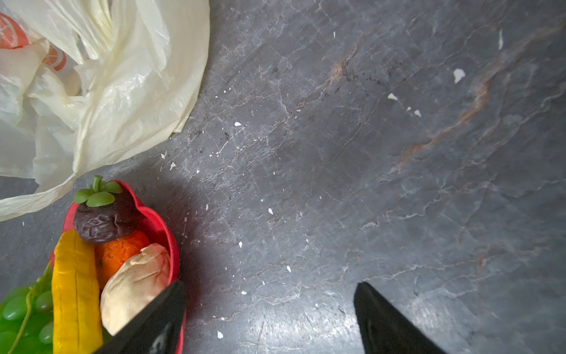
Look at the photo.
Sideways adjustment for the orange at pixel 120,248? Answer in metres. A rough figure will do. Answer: 0.18 left
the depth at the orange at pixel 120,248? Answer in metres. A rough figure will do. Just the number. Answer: 0.23
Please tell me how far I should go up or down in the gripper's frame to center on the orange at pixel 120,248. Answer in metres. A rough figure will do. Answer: 0.09 down
